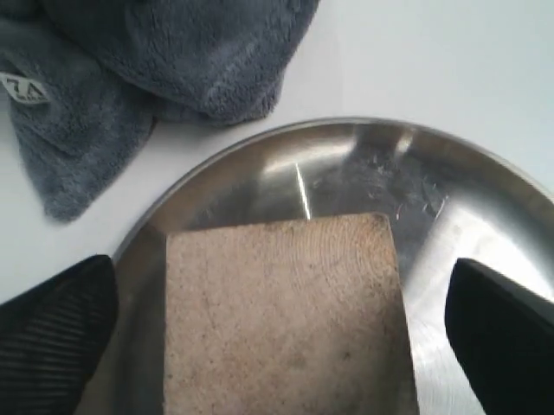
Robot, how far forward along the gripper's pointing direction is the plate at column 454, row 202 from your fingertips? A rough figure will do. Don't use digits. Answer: eleven centimetres
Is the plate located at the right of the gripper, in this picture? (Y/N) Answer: Y
